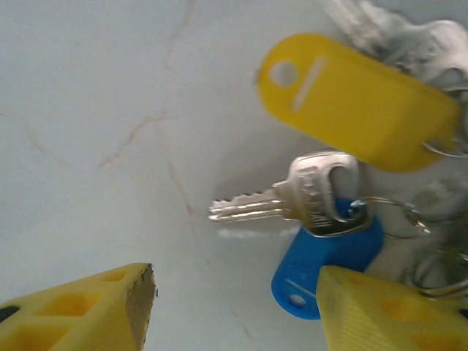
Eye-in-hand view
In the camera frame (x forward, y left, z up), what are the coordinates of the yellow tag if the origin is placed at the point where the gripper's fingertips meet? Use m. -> (-0.029, -0.027, 0.050)
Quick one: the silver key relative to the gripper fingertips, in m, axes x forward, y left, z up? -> (-0.010, -0.023, 0.028)
